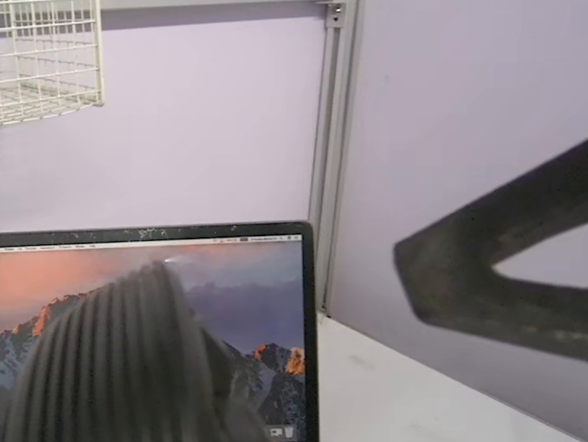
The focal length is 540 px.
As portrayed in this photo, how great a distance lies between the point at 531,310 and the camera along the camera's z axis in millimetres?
106

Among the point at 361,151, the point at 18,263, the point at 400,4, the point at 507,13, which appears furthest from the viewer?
the point at 361,151

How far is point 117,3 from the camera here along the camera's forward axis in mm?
492

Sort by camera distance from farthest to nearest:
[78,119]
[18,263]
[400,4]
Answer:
[400,4]
[78,119]
[18,263]

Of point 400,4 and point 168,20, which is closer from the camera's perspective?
point 168,20

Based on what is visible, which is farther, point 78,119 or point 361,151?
point 361,151

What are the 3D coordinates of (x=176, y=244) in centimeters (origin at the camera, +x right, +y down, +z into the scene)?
(-10.6, 1.9, 48.1)

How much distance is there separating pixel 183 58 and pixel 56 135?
0.536ft

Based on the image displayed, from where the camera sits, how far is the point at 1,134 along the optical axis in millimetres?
453

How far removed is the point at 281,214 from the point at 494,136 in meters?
0.247

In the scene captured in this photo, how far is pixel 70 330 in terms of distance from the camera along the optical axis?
0.057 meters

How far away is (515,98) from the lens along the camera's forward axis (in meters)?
0.654

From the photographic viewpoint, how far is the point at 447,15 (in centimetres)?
68.0

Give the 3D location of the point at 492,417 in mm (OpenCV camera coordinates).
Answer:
(188, 190, 626)

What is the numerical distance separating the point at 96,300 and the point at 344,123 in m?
0.729

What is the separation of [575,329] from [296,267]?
41.3cm

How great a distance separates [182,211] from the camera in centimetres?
63.9

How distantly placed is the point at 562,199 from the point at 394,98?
2.059 ft

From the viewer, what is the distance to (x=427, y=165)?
0.721 meters

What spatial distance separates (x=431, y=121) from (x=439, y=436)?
0.326m

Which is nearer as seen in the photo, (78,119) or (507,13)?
(78,119)

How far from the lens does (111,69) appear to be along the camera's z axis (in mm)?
527

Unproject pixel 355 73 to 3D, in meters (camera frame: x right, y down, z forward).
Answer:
(0.062, -0.168, 0.754)
